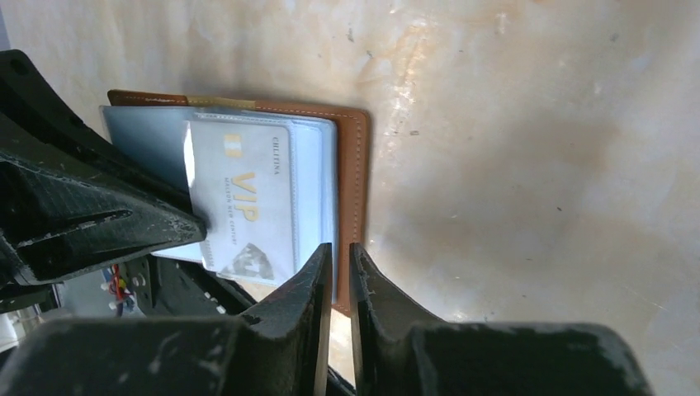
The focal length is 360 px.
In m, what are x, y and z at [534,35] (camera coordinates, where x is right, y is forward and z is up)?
(0.054, 0.103, 0.048)

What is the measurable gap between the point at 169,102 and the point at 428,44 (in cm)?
13.3

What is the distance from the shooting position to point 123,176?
7.09 inches

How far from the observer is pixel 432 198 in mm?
139

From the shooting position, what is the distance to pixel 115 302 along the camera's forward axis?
42.5 centimetres

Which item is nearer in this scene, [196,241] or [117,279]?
[196,241]

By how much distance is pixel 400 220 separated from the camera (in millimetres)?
151

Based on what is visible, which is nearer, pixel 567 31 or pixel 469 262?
pixel 567 31

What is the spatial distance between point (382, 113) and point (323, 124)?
0.99 inches

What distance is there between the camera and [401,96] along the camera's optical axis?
135 mm

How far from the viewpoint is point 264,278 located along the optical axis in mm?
193

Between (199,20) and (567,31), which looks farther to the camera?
(199,20)

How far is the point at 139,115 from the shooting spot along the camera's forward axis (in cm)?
17.7

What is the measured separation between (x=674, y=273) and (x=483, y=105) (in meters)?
0.072

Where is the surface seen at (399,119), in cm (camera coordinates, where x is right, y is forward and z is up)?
(1.9, 13.8, 3.1)

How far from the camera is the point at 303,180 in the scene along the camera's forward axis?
16.3cm

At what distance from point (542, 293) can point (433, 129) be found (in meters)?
0.069
